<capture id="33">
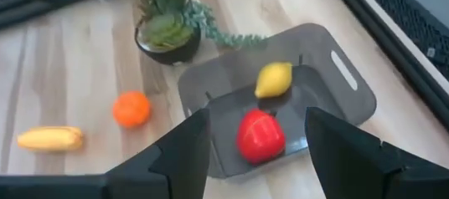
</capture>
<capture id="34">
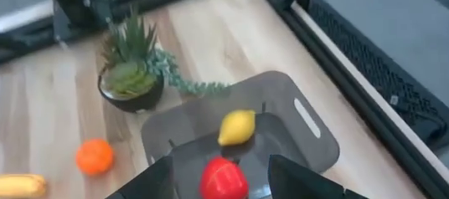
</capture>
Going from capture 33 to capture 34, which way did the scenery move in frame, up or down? Down.
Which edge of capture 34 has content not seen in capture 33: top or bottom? Top.
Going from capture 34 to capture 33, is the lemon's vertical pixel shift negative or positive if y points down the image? Negative.
